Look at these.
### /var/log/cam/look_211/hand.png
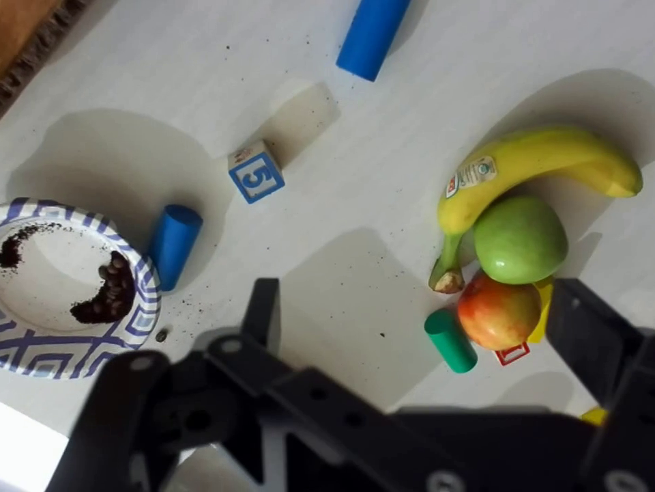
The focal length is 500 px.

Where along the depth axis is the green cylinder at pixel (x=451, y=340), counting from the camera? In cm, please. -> 45.6 cm
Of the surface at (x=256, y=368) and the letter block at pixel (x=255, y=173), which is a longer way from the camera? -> the letter block at pixel (x=255, y=173)
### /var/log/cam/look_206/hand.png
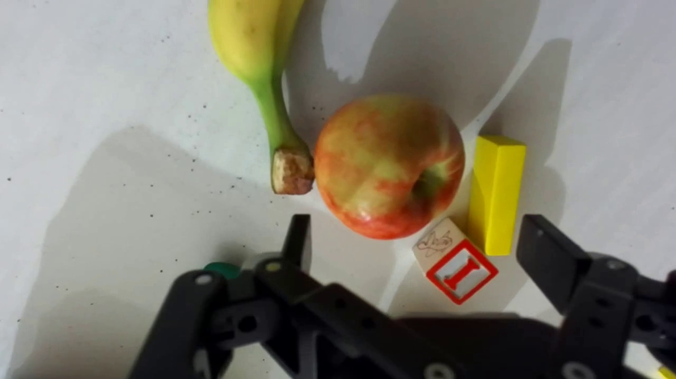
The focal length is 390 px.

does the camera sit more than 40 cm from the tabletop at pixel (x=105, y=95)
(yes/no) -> no
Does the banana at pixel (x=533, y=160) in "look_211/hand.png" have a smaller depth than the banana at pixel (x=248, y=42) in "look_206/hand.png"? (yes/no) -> no
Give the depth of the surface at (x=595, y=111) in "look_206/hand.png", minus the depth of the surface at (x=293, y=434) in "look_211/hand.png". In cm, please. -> 12.6 cm
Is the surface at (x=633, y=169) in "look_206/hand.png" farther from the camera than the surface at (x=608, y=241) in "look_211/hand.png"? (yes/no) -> no
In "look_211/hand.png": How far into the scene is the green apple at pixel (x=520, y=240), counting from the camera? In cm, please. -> 38.3 cm
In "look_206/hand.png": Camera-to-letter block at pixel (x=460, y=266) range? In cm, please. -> 20.9 cm
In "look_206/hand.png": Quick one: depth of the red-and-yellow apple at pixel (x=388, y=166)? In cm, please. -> 15.2 cm
